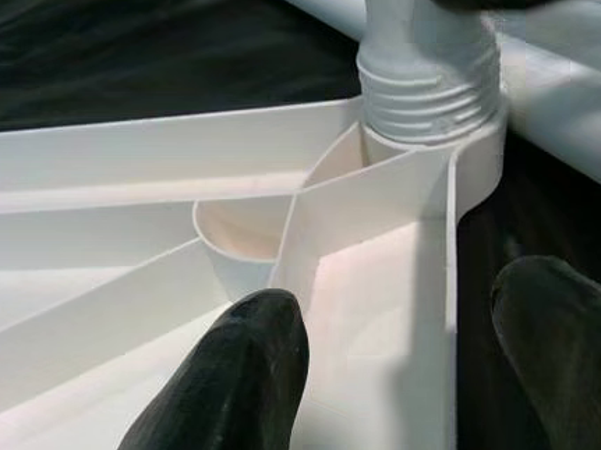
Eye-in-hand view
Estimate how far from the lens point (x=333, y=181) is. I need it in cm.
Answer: 18.4 cm
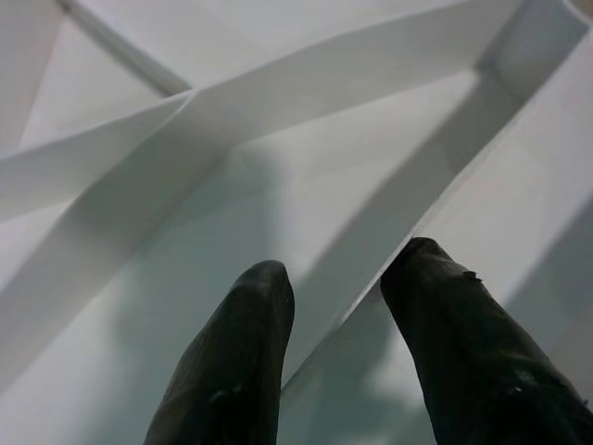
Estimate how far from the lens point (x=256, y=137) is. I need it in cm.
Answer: 14.4 cm
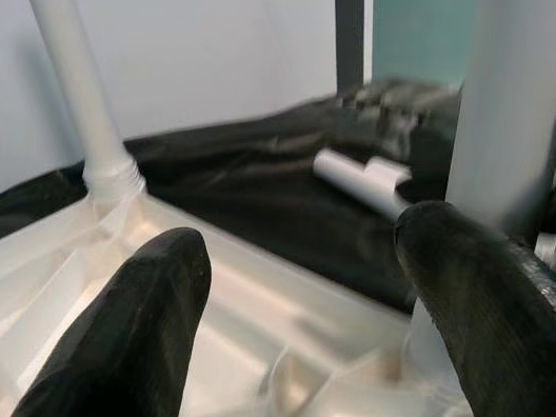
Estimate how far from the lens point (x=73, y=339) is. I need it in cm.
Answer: 6.0 cm
